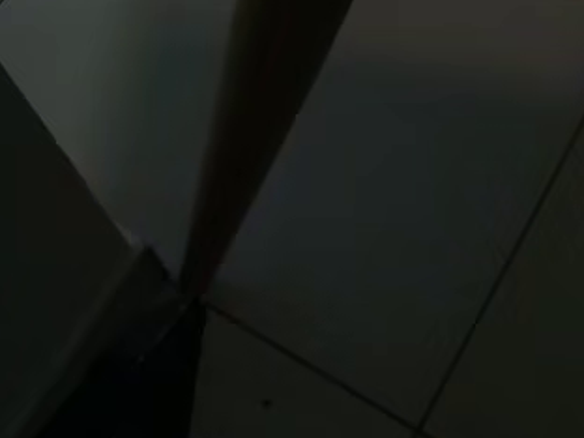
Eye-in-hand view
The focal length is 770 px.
The range from the camera to the surface at [427, 405] is 0.690 m.
The range from the camera to the surface at [508, 298] is 0.721 m.
Of the surface at [193, 246] and the surface at [558, 156], the camera is farther from the surface at [558, 156].
The camera sees the surface at [373, 388] at a depth of 0.695 m.
